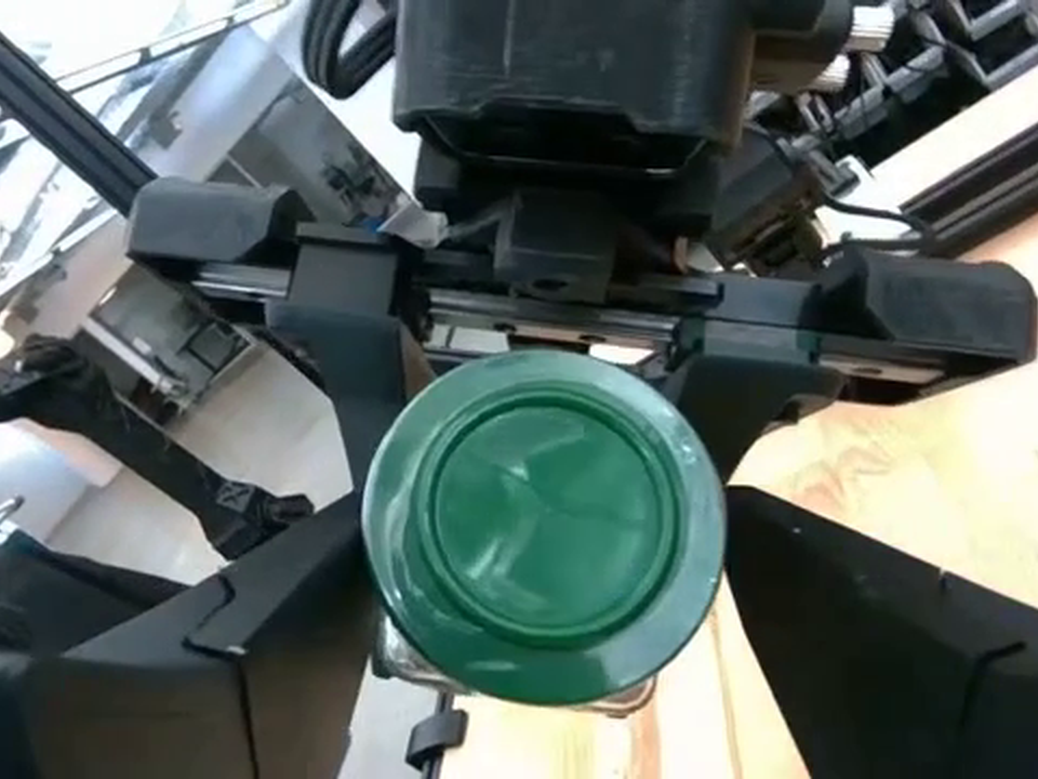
Let's figure out how wide the green lid is. ~0.042 meters.
Tell me the distance from the viewpoint to the green lid. ~0.080 meters.
